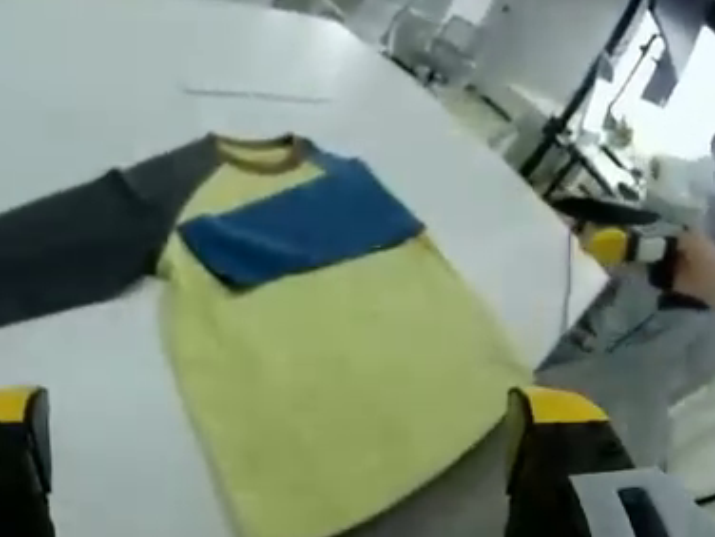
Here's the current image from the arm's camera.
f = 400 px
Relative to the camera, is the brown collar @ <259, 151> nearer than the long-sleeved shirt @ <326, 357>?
no

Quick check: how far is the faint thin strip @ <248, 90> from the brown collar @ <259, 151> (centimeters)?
about 18.7 cm

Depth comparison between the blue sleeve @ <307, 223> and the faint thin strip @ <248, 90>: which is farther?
the faint thin strip

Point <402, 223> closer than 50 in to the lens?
yes

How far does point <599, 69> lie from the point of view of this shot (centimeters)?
about 84.1 cm

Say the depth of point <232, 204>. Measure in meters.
about 0.408 m

